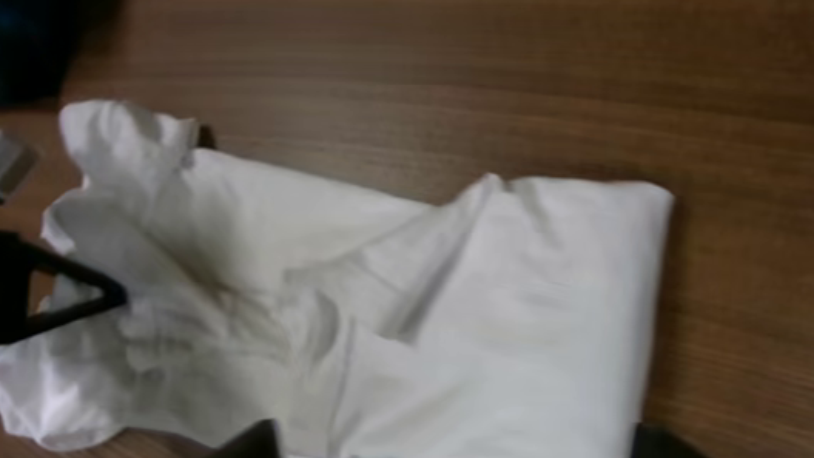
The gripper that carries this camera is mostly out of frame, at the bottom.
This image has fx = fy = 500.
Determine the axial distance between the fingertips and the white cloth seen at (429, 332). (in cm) Something like 17 centimeters.
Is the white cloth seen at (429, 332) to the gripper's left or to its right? Confirmed: left.
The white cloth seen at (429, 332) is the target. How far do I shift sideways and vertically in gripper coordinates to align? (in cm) Move 2 centimeters left and 8 centimeters down.
